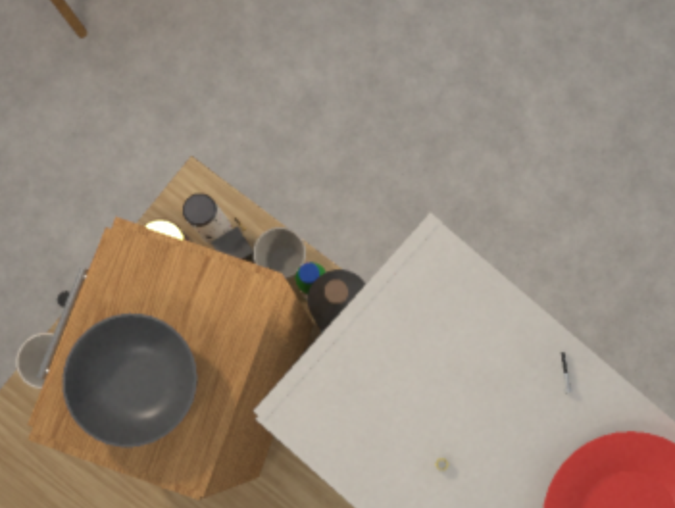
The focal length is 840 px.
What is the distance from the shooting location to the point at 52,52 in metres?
2.24

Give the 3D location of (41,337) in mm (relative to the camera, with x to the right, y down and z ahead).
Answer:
(-461, 132, 1336)

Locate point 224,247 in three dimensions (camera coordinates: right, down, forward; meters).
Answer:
(-0.183, -0.010, 1.383)

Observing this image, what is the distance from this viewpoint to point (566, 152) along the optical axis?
6.950ft

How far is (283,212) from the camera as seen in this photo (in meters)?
2.12

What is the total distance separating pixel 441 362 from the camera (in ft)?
2.18

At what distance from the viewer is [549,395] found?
65.4cm

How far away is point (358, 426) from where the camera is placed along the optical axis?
2.156 ft

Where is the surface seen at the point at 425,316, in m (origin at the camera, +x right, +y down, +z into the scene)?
(0.071, 0.050, 0.673)

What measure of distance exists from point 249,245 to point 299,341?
0.19m

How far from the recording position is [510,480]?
2.105ft

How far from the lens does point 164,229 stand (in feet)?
4.63

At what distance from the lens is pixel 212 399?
0.95m
